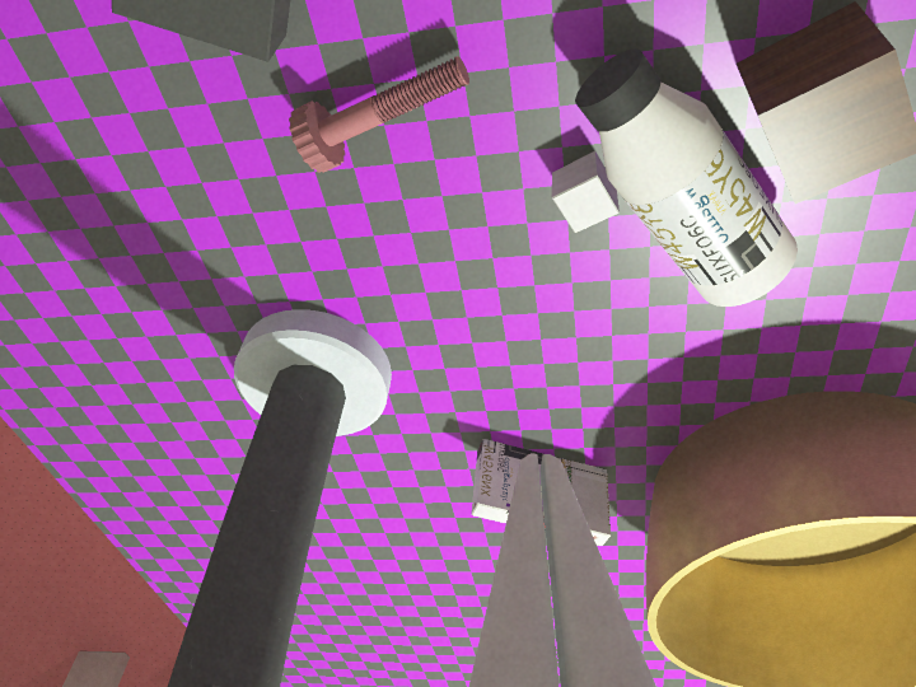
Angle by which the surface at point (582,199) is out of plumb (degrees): 90 degrees
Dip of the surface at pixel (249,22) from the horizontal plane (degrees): 0 degrees
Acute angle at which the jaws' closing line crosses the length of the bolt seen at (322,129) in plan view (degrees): 29 degrees
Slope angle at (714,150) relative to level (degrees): 54 degrees
